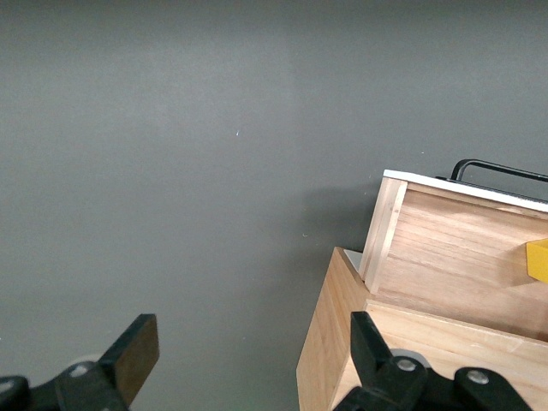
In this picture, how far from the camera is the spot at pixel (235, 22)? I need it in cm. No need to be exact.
51 centimeters
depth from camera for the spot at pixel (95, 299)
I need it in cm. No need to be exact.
59 centimeters
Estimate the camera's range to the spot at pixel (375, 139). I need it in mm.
543 millimeters
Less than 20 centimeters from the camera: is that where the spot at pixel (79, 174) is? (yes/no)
No
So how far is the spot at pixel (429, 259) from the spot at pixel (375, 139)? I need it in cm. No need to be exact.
21 centimeters
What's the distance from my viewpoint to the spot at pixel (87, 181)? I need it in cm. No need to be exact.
55 centimeters
